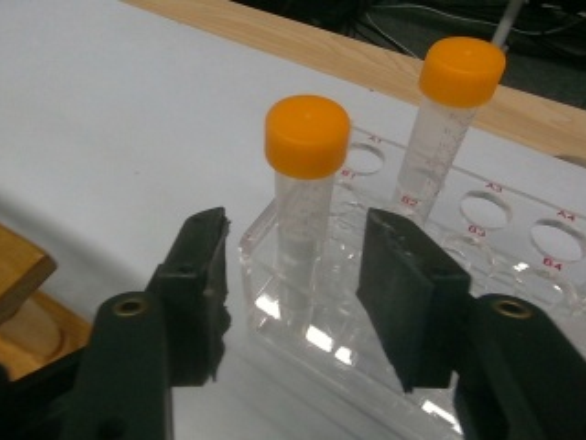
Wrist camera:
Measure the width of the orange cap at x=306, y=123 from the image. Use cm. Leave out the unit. 2.0
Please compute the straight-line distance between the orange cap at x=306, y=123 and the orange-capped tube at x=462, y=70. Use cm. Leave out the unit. 5.0
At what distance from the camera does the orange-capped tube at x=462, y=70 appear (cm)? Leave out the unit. 10.8
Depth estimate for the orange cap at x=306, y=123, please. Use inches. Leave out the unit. 3.7
